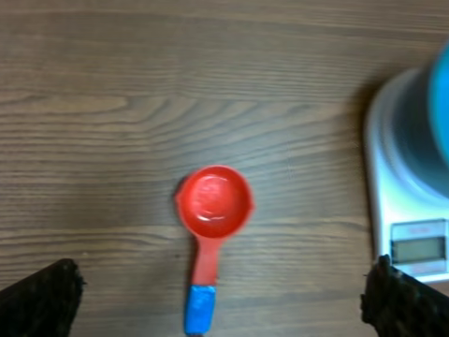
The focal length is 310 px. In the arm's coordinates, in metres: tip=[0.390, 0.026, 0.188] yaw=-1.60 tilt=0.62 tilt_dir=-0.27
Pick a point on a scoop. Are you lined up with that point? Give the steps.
Scoop: pixel (213, 199)
Where the gripper would land, going straight down: (193, 237)
Offset right in the picture ≈ 0.018 m
Offset up in the picture ≈ 0.033 m
Picture right, in the arm's axes = (cos(yaw), sin(yaw)) = (cos(-1.60), sin(-1.60)) = (-0.029, -1.000)
Picture up, in the arm's axes = (-sin(yaw), cos(yaw)) = (1.000, -0.029)
Move = offset right × picture right + offset up × picture up = 0.018 × (-0.029, -1.000) + 0.033 × (1.000, -0.029) = (0.032, -0.019) m
New position = tip + move = (0.390, 0.026) + (0.032, -0.019) = (0.422, 0.007) m
Length of the move = √(0.032² + (-0.019)²) = 0.037 m
Lined up (within 0.02 m)? 0.037 ≥ 0.02, so no
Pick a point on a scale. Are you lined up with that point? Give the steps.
Scale: pixel (444, 239)
Where the gripper would land, going straight down: (193, 237)
Offset right in the picture ≈ 0.255 m
Offset up in the picture ≈ -0.003 m
Picture right, in the arm's axes = (cos(yaw), sin(yaw)) = (cos(-1.60), sin(-1.60)) = (-0.029, -1.000)
Picture up, in the arm's axes = (-sin(yaw), cos(yaw)) = (1.000, -0.029)
Move = offset right × picture right + offset up × picture up = 0.255 × (-0.029, -1.000) + (-0.003) × (1.000, -0.029) = (-0.010, -0.255) m
New position = tip + move = (0.390, 0.026) + (-0.010, -0.255) = (0.380, -0.229) m
Length of the move = √((-0.010)² + (-0.255)²) = 0.255 m
Lined up (within 0.02 m)? 0.255 ≥ 0.02, so no
